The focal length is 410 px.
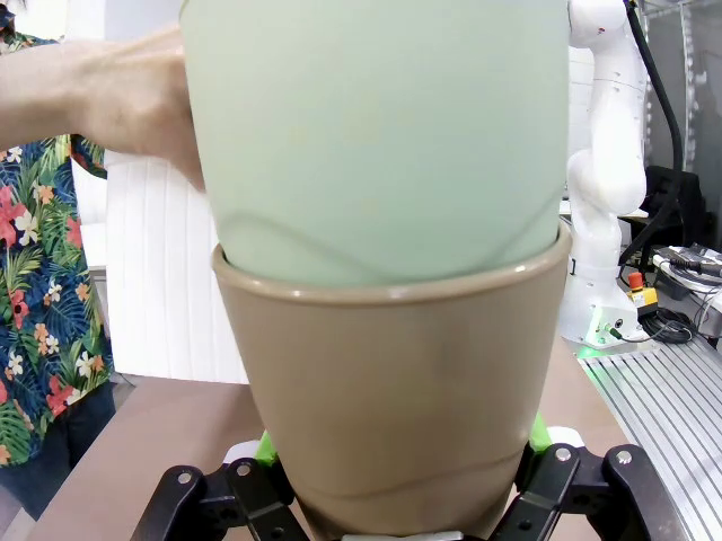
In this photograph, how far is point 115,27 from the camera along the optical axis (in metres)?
1.430

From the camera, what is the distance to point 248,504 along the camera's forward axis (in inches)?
3.32

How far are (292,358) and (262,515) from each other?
0.043m

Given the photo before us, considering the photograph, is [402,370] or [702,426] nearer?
[402,370]

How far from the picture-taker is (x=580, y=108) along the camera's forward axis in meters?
3.092

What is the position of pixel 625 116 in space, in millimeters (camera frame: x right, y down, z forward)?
(487, -298, 605)

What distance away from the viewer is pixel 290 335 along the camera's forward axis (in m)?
0.069

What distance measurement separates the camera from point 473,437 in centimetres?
7.8

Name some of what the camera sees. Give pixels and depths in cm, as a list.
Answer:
- brown cup [395,395]: 7.0 cm

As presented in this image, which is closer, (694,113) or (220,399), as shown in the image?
(220,399)

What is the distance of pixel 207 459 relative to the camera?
37.6 cm

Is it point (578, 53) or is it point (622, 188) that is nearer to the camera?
point (622, 188)

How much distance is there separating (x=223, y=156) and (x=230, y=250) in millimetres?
18

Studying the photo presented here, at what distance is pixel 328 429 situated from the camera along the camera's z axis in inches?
3.00

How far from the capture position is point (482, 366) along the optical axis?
70 mm

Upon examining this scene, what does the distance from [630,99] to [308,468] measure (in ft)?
2.653

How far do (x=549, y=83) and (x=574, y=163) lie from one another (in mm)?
825

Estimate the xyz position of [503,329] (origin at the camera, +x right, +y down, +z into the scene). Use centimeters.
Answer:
(2.5, 0.9, 6.8)
